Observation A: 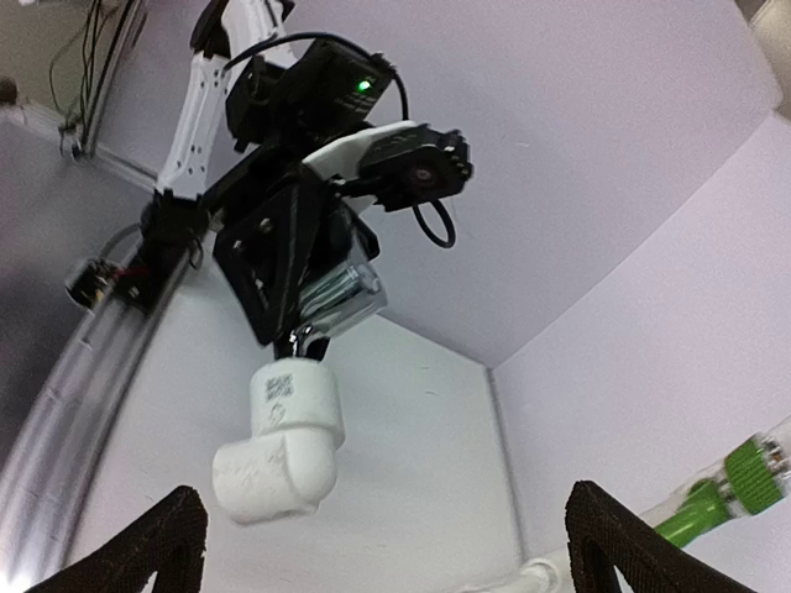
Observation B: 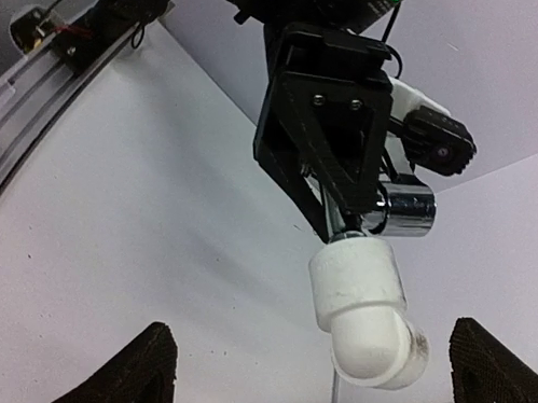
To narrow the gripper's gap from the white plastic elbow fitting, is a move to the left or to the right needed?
Right
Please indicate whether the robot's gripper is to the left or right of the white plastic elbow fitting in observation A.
Right
